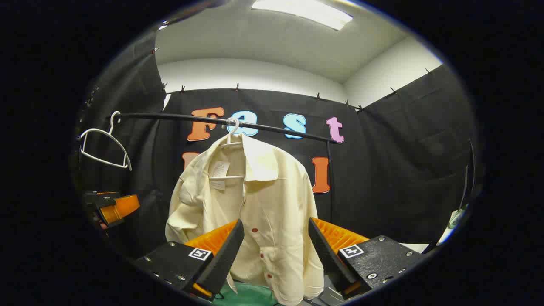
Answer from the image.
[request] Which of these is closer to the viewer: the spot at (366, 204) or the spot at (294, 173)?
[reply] The spot at (294, 173)
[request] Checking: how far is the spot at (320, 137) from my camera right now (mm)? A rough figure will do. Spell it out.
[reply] Five hundred forty-six millimetres
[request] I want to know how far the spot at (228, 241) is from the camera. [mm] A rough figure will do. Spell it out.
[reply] Ninety-five millimetres
